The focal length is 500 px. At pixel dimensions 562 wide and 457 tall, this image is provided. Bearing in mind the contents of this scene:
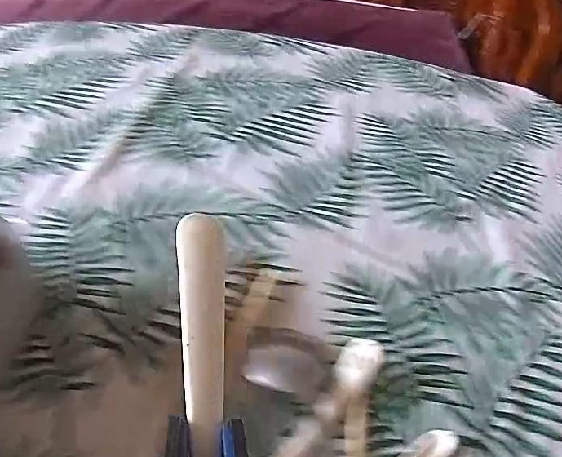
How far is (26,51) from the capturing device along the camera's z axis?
1.754 ft

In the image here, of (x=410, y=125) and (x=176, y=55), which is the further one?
(x=176, y=55)

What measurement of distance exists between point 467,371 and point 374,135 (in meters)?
0.234

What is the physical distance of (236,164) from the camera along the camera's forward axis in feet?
1.262

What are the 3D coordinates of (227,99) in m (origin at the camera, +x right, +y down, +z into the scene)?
(-0.046, -0.121, 0.458)

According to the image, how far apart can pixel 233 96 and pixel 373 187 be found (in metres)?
0.167

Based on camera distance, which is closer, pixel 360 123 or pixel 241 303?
pixel 241 303

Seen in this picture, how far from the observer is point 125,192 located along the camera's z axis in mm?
351

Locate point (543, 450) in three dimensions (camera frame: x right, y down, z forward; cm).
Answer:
(15.5, 11.7, 23.8)

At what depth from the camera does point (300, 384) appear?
0.254 metres

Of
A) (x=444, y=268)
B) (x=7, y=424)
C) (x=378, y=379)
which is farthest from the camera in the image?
(x=444, y=268)

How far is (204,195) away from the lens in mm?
355

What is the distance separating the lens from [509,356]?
0.284 meters

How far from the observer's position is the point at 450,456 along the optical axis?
23.2 centimetres

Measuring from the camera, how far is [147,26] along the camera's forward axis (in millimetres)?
589

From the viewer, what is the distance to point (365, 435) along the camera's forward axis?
9.31 inches

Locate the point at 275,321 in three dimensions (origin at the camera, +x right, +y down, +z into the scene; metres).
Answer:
(-0.003, 0.052, 0.282)

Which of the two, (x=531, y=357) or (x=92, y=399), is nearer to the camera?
(x=92, y=399)

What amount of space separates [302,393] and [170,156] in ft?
0.722

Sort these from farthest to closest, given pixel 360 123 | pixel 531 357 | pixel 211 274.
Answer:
pixel 360 123, pixel 531 357, pixel 211 274

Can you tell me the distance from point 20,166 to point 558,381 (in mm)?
422

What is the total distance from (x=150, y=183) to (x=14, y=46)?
367 mm

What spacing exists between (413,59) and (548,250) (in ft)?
1.959
